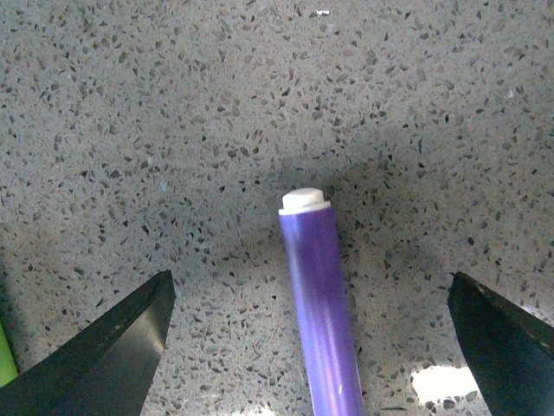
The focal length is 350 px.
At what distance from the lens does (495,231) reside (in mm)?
106

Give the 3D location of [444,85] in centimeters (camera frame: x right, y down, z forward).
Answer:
(5.1, -3.9, 10.4)

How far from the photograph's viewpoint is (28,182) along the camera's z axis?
0.115 metres

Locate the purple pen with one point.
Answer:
(319, 303)

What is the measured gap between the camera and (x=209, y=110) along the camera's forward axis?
109 millimetres

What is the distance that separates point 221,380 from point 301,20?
0.390 ft

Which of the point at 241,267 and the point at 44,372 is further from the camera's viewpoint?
the point at 241,267

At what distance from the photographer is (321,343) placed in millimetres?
100

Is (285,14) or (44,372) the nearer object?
(44,372)

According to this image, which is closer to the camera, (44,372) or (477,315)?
(44,372)

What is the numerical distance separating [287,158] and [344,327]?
54mm

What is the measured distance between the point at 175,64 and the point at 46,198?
0.204 ft

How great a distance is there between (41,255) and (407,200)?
12.2 centimetres

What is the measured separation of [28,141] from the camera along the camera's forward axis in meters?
0.114

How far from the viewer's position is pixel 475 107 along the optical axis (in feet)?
0.340

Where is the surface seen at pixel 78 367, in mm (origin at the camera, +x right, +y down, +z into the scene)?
(-37, 28, 63)

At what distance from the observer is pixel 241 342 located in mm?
114

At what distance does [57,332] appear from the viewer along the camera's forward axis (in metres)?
0.118
